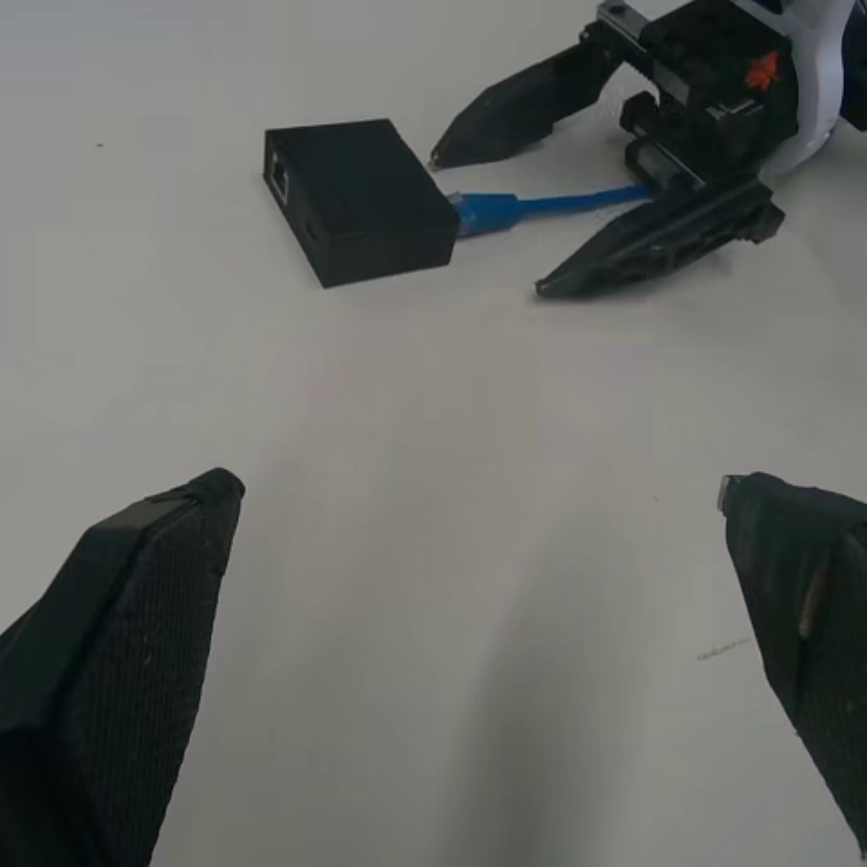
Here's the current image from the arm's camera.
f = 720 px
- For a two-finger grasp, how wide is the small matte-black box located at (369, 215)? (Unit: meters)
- The small matte-black box located at (369, 215): about 0.049m.
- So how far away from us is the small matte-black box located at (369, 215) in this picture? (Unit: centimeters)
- About 21.4cm from the camera.
